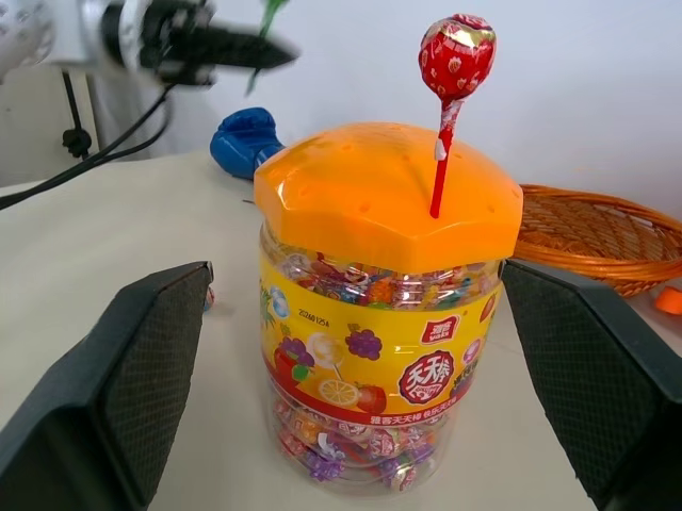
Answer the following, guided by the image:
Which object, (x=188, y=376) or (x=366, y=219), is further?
(x=366, y=219)

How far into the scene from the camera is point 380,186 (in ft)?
0.545

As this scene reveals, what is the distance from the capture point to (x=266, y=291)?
227 millimetres

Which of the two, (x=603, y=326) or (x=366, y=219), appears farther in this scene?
(x=366, y=219)

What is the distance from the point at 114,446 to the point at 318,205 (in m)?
0.122

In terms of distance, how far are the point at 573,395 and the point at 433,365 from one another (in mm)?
136

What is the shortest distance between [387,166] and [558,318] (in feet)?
0.362

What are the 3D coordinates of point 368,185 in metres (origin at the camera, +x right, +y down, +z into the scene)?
(0.014, -0.027, 0.167)

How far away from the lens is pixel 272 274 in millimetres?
213

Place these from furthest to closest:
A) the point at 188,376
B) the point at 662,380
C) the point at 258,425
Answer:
the point at 258,425
the point at 188,376
the point at 662,380

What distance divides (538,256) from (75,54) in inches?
16.83

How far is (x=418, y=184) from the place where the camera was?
165 mm

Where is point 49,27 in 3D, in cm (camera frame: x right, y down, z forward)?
(-18.6, -14.8, 27.3)

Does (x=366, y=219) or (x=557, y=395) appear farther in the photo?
(x=366, y=219)

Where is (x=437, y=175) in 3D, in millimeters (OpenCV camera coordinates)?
(39, -29, 157)

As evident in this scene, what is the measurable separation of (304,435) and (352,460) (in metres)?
0.032

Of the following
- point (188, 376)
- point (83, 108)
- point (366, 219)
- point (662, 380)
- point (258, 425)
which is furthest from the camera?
point (83, 108)

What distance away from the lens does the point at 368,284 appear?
7.23 inches

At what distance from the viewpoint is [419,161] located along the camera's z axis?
0.176m

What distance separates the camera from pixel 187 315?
84 mm

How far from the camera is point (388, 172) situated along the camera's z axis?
0.561ft

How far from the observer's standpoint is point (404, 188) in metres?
0.164
